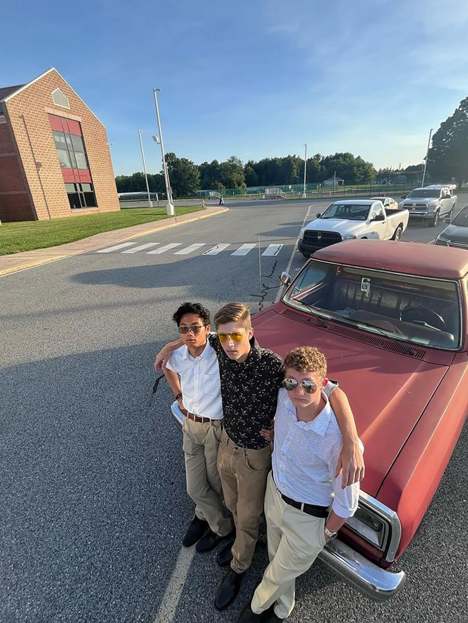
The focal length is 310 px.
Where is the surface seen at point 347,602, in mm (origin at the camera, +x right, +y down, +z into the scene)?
(704, 1797, 1951)

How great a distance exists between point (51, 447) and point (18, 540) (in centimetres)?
96

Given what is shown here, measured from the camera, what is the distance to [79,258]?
12197 mm

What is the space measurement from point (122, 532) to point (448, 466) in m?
2.82

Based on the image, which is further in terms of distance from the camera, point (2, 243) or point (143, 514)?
point (2, 243)

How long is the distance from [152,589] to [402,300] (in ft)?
10.3

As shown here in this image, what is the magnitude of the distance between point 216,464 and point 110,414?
1981 mm

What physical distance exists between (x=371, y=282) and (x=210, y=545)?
2.78 metres

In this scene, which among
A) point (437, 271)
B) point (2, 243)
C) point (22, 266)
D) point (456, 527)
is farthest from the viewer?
point (2, 243)

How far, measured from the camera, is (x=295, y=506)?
164 centimetres

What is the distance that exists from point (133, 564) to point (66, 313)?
19.1ft

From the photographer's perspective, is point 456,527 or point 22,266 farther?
point 22,266

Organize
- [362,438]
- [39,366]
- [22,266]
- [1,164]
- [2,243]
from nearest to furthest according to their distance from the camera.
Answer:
[362,438], [39,366], [22,266], [2,243], [1,164]

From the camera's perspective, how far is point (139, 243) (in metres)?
15.0

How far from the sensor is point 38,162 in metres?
24.4

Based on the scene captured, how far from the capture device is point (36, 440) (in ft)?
11.2

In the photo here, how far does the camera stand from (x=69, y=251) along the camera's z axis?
13.0 m

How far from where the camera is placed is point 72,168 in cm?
2811

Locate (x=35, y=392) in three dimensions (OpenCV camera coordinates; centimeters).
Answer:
(-263, 107, 422)

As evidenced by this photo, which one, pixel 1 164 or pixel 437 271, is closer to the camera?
pixel 437 271

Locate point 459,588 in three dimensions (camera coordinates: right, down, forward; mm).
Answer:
(1418, 1733, 1963)

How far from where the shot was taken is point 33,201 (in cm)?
2404

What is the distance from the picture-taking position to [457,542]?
221 centimetres
